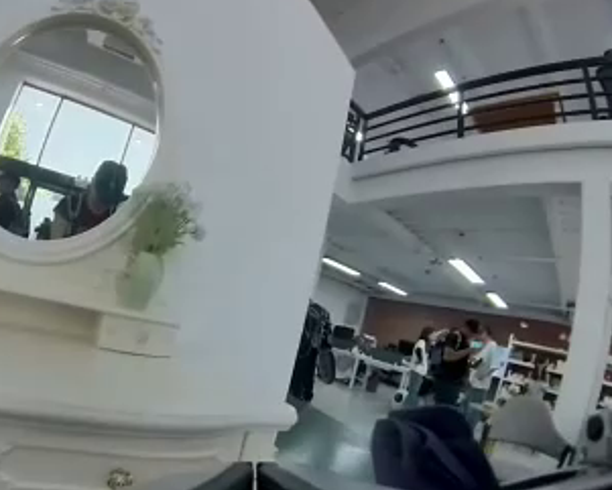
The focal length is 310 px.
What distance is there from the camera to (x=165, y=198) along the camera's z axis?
2.089 ft

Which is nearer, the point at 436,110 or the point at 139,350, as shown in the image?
the point at 139,350

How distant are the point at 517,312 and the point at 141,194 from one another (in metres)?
7.358

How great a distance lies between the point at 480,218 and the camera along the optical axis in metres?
3.837

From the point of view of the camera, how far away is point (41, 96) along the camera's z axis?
564mm

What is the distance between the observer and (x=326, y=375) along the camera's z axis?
405.6 centimetres

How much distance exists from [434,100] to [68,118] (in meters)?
3.986

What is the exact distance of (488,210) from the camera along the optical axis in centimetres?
359.9

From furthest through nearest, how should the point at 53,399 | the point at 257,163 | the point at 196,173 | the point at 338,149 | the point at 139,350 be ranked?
the point at 338,149, the point at 257,163, the point at 196,173, the point at 139,350, the point at 53,399

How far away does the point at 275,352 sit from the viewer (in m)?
1.011

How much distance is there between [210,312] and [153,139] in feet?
1.651

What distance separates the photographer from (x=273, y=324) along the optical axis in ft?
3.303

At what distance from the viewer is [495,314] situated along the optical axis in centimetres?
605.9

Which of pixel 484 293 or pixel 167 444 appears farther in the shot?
pixel 484 293

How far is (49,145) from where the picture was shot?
0.581 metres

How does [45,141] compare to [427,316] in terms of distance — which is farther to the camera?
[427,316]

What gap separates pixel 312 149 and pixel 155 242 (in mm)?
728

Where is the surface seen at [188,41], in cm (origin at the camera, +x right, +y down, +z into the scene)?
(-31.1, -60.3, 79.1)

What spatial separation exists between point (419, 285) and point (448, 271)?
2.088 ft

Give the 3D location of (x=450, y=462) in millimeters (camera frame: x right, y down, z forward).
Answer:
(90, 120, 145)

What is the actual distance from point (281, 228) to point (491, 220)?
3715 mm

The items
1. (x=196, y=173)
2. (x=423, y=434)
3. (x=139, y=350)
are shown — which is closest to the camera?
(x=423, y=434)

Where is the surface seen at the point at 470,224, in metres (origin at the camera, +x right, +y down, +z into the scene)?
(2.224, -0.326, 4.073)
